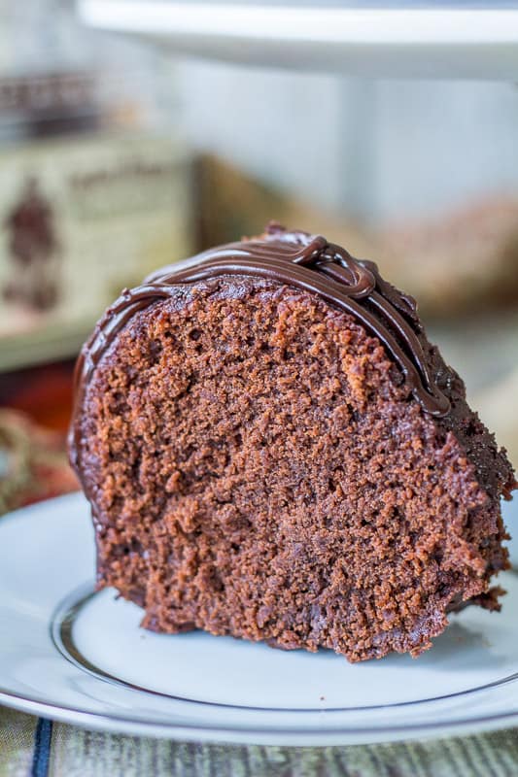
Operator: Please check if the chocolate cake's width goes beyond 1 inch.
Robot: Yep.
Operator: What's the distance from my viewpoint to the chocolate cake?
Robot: 12.9 inches.
